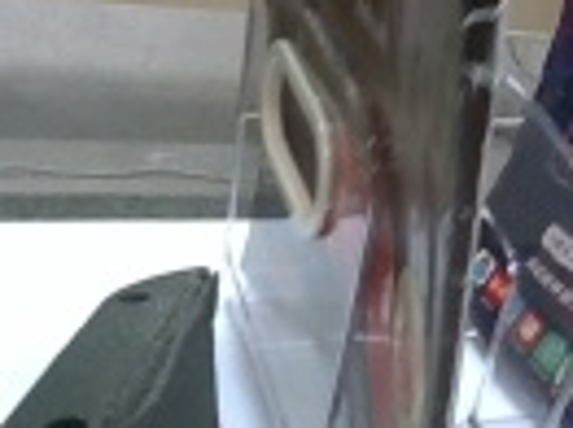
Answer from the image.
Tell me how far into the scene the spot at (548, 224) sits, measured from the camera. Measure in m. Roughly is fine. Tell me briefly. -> Around 0.30 m.
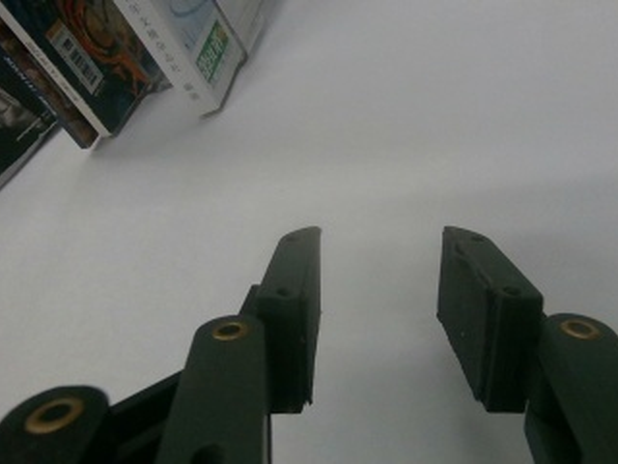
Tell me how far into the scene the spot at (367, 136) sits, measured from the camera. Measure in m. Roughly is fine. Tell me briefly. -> Around 0.18 m.
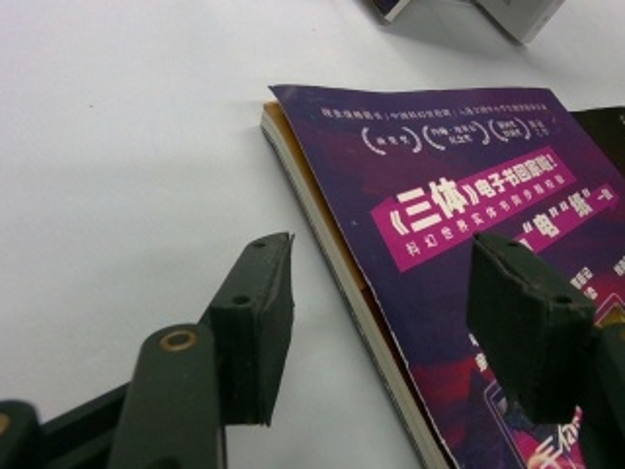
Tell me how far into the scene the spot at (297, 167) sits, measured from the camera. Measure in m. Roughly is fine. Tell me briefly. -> Around 0.15 m.
